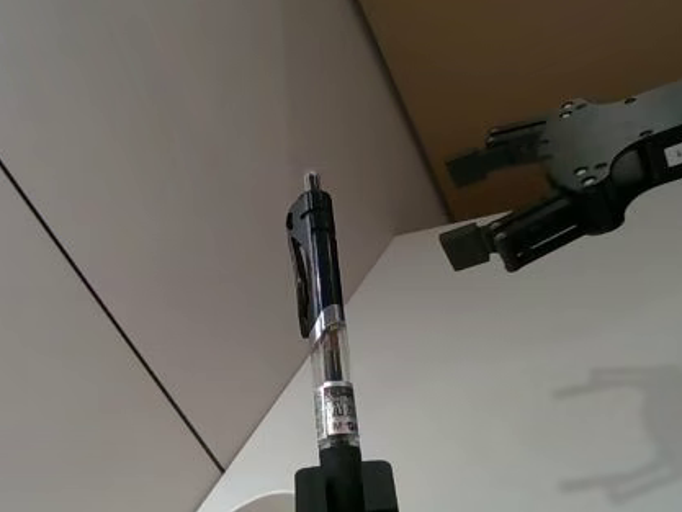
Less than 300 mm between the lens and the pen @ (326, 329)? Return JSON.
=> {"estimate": true}
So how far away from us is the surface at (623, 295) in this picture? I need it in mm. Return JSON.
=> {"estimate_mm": 573}
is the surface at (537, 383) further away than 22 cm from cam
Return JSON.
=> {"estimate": true}
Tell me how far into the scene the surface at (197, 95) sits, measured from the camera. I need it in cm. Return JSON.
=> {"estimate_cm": 64}
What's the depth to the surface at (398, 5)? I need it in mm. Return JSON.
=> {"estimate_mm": 819}
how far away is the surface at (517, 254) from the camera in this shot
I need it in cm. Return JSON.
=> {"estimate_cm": 28}
